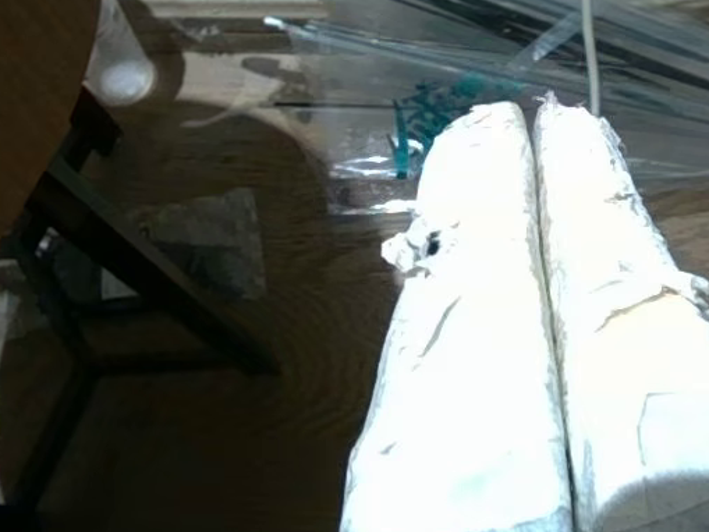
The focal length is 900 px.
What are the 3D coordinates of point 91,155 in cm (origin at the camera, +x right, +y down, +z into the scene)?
(-23.5, -10.1, 83.5)

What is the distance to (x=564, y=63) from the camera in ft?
2.205

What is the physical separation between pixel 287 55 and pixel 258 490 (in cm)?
38.7

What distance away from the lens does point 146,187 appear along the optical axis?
2.668 ft

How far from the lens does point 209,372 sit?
2.441ft

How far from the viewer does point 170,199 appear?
804 mm

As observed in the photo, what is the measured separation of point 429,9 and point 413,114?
9.0cm

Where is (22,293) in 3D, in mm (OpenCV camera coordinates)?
(-275, 21, 791)

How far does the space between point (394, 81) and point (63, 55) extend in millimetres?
401

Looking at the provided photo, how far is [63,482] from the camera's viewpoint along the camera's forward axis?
0.735m

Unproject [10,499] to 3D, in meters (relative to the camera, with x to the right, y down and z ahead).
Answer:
(-0.250, 0.169, 0.708)

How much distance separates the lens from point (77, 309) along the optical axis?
77.2 centimetres

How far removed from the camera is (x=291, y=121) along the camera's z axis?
81.0 cm

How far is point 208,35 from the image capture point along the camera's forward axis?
0.840 metres

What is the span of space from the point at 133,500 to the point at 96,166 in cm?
29.4

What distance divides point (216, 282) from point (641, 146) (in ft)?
1.205

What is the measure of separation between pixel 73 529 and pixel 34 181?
458mm

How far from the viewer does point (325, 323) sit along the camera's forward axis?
0.742 meters
